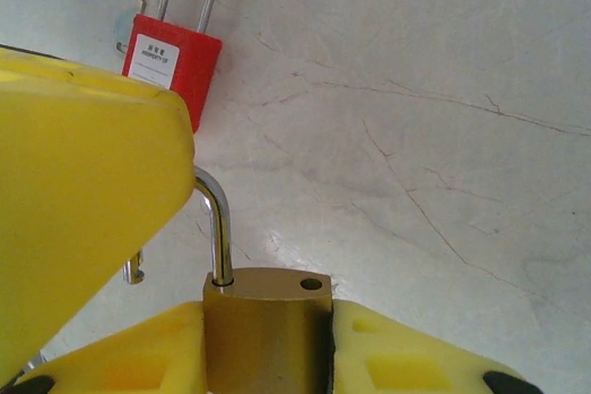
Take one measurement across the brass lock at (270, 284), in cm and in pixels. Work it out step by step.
Actual size ~ 2.5 cm
Edges: (203, 288), (331, 281)
Size in the image = sqrt((331 - 203)**2 + (288 - 281)**2) = 128 px
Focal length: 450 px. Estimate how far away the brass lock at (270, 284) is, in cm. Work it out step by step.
Depth = focal length * actual size / size in the image = 450 * 2.5 / 128 = 8.8 cm
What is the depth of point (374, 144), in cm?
16.5
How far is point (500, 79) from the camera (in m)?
0.14
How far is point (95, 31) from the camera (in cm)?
24.6
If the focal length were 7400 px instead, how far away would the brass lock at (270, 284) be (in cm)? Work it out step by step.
Depth = focal length * actual size / size in the image = 7400 * 2.5 / 128 = 144.5 cm
